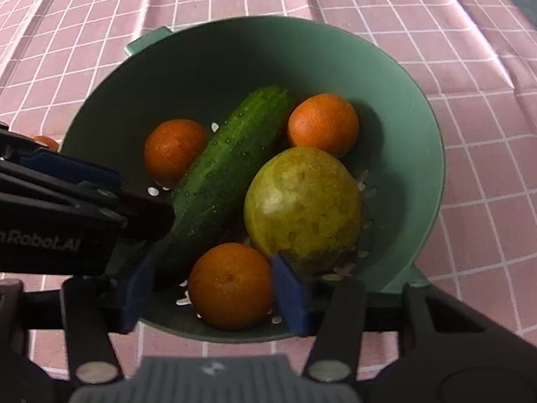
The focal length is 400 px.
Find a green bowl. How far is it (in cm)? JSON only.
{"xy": [198, 71], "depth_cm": 26.1}
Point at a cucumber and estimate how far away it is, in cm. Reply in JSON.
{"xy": [209, 195], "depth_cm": 21.2}
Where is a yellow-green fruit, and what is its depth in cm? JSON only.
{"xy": [303, 203], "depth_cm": 18.3}
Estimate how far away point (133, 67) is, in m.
0.242
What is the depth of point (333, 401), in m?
0.048
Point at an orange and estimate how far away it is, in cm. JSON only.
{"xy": [324, 121], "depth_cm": 22.1}
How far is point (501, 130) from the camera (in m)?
0.251
